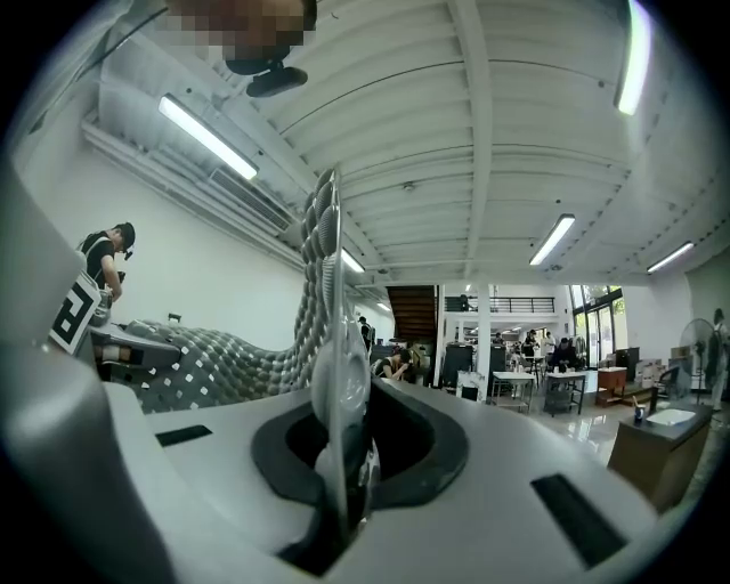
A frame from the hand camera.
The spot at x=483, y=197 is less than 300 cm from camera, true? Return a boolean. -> True
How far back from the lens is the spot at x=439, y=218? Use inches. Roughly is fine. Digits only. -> 83
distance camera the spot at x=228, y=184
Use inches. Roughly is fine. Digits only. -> 57
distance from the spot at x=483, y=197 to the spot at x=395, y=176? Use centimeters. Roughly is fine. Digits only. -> 96
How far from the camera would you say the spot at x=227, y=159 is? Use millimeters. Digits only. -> 999
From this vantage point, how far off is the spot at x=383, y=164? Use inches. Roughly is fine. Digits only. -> 59
